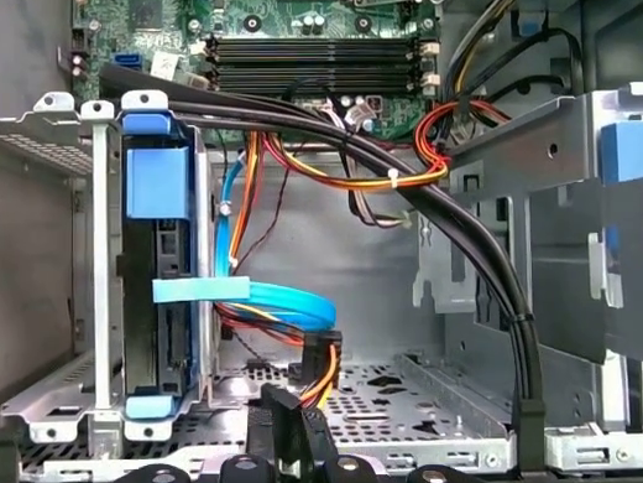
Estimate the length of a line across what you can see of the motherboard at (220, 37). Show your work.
Real size ~ 24.1 cm
Edges: (73, 37), (435, 37)
Apparent size = 435 - 73 = 362 px
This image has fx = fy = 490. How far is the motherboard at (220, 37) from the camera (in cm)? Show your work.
Distance = focal length * real size / apparent size = 490 * 24.1 / 362 = 32.6 cm
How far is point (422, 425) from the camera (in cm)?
21.7
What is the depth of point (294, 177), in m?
0.34
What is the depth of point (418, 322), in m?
0.34
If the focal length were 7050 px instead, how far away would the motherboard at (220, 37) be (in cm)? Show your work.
Distance = focal length * real size / apparent size = 7050 * 24.1 / 362 = 469.4 cm
